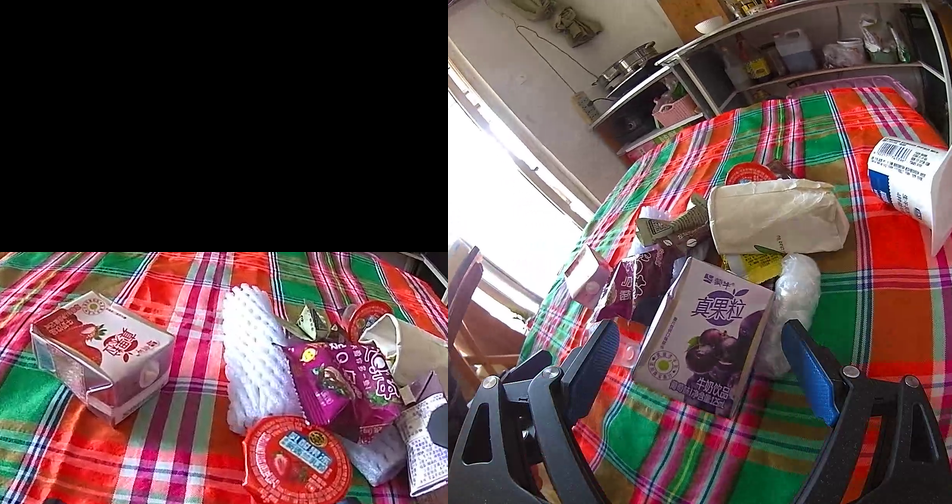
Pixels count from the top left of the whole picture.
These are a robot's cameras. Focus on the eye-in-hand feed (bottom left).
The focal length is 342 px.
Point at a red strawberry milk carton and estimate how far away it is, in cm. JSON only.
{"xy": [102, 357], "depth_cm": 16.6}
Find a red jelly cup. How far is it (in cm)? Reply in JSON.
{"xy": [294, 467], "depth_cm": 12.7}
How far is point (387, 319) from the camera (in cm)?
21.1
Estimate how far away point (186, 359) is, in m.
0.228
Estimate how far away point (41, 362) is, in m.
0.193
